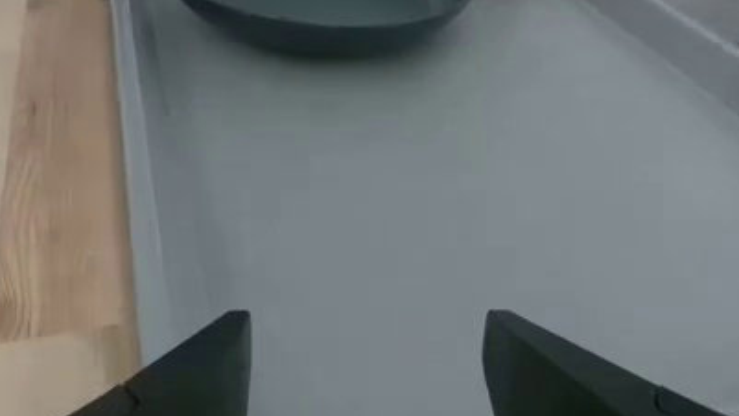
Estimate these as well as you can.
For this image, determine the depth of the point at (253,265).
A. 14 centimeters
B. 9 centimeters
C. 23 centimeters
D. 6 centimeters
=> C
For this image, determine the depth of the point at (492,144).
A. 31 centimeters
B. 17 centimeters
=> A
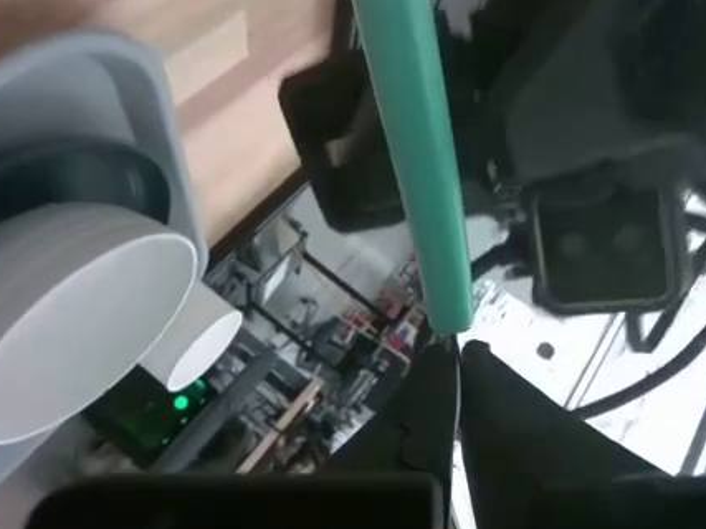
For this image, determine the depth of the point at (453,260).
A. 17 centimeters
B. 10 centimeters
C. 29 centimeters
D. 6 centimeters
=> B
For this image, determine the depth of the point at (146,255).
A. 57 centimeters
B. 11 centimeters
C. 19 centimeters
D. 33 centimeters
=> D
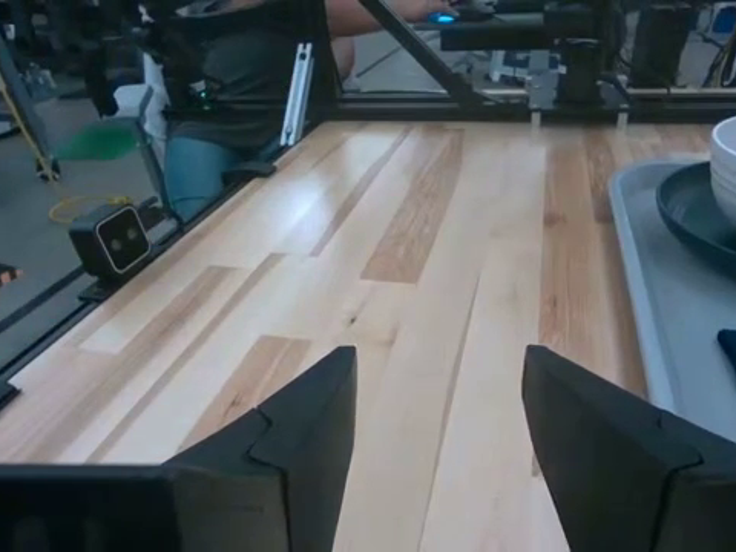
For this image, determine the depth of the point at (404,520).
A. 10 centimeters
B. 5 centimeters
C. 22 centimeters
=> C
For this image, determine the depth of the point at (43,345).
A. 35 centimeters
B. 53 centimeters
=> A
